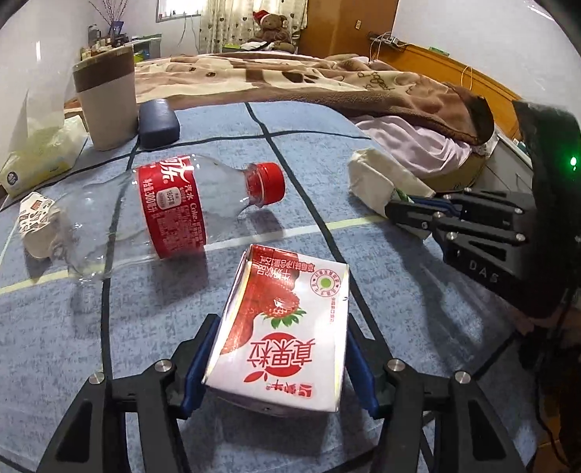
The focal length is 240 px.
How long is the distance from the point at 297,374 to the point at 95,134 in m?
0.341

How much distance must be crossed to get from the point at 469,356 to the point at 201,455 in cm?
18.2

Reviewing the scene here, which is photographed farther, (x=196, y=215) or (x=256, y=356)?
(x=196, y=215)

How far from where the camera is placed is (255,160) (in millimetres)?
230

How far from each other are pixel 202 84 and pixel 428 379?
2.691 ft

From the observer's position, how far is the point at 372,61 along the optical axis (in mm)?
1388

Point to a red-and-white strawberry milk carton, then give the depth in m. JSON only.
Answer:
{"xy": [283, 330], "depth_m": 0.088}

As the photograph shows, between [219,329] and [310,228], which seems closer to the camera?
[219,329]

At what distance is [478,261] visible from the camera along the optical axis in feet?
0.325

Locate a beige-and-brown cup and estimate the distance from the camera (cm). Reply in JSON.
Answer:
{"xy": [105, 99], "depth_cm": 18.7}

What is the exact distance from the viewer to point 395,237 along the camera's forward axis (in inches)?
7.34

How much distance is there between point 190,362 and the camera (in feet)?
0.237

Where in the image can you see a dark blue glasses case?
[157, 122]

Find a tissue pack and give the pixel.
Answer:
(36,157)

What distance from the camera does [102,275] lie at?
4.93 inches

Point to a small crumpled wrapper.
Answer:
[35,220]

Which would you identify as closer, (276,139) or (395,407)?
(395,407)

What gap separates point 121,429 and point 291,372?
0.066 meters

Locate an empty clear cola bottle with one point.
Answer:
[174,212]

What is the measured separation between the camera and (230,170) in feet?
0.471

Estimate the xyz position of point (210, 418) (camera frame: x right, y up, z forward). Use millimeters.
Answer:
(-38, -87, 87)

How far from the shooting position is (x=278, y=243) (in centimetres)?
16.4

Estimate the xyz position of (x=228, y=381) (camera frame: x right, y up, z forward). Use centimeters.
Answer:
(-2.1, -5.0, 7.1)
